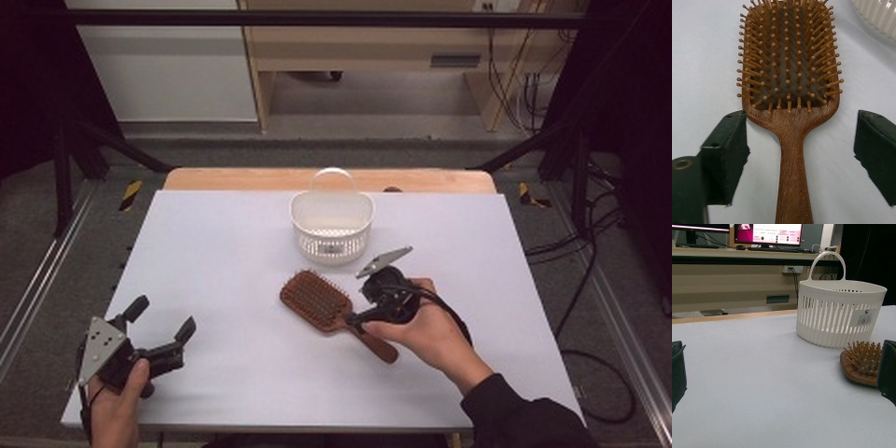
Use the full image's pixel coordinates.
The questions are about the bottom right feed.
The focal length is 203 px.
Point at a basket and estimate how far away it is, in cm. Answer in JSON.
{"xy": [840, 313], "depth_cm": 32.3}
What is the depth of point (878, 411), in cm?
22.0
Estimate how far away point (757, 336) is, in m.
0.387
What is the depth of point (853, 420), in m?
0.206
